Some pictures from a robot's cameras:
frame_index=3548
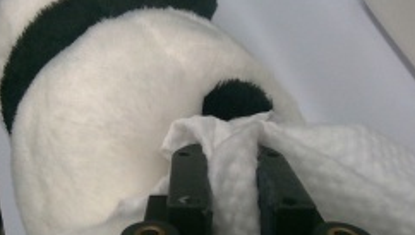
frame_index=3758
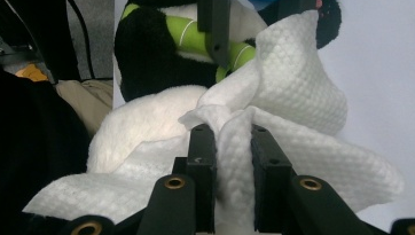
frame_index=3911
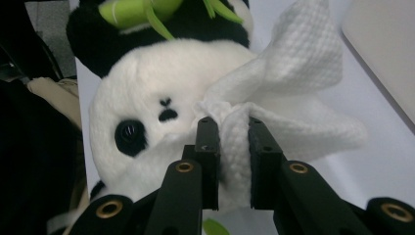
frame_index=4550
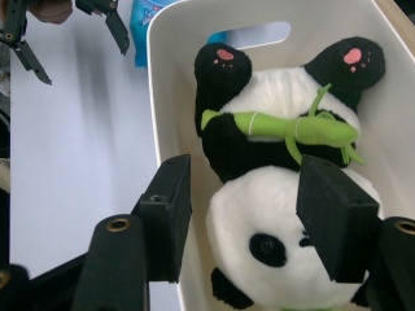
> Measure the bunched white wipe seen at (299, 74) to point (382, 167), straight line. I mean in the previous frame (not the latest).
approx. 6.4 inches
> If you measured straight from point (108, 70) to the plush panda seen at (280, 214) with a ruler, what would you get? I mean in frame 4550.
approx. 12.8 inches
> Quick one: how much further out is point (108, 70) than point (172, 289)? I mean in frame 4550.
approx. 4.8 inches
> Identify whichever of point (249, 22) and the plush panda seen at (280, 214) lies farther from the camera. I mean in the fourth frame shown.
point (249, 22)
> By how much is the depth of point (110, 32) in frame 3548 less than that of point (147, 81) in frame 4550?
9.4 inches
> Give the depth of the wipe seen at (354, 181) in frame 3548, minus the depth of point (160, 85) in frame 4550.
-4.8 inches
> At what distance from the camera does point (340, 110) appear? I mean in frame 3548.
approx. 11.2 inches
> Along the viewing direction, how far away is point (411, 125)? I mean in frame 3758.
approx. 9.9 inches
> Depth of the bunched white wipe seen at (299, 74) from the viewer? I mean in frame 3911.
approx. 4.0 inches
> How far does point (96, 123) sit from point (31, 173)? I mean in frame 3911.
approx. 7.8 inches
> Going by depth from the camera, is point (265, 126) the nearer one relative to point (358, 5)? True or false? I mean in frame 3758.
true
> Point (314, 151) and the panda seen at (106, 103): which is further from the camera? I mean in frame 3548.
the panda seen at (106, 103)
